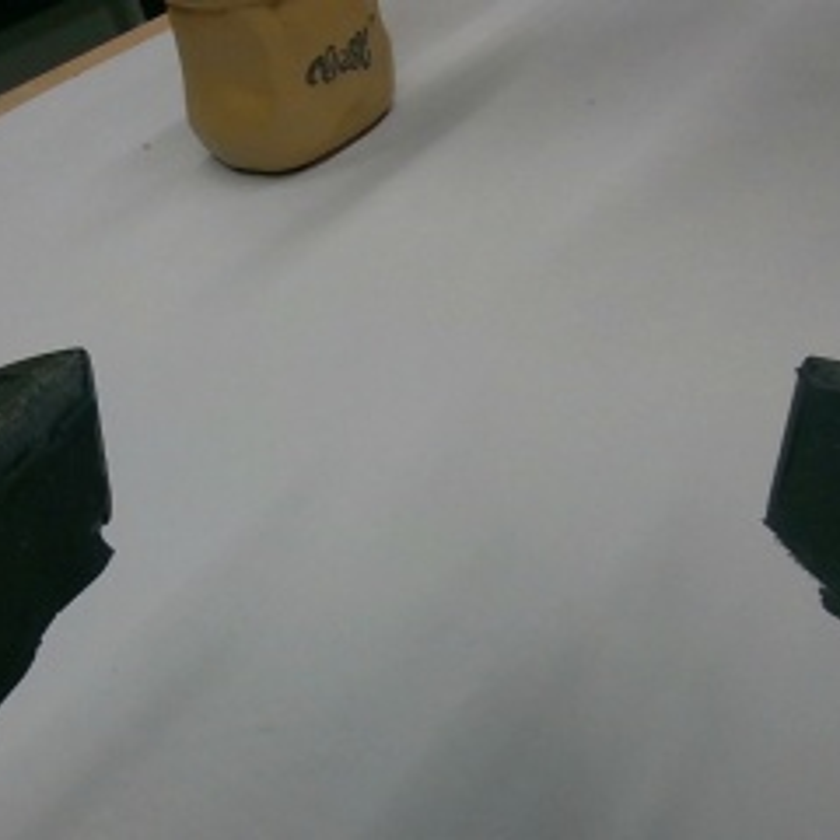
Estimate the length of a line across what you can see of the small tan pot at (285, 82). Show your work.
True size ≈ 8.0 cm
Edge pixels: (187, 87), (393, 87)
Size in pixels = 393 − 187 = 206 px
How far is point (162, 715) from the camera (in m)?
0.146
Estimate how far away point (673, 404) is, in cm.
17.9
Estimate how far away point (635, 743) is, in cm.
12.7
